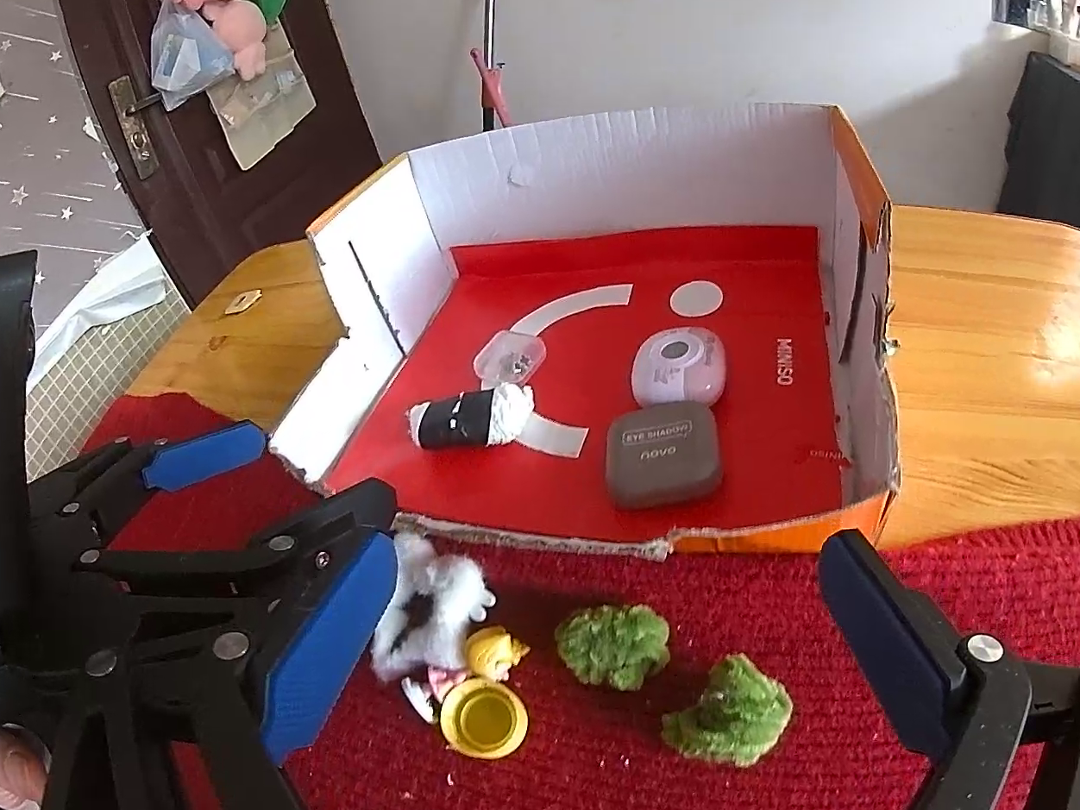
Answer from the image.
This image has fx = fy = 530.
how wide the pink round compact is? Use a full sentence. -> From the image, the width of the pink round compact is estimated at 44 millimeters.
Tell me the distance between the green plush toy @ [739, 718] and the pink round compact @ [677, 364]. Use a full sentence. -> As the crow flies, the green plush toy @ [739, 718] to the pink round compact @ [677, 364] is 158 millimeters.
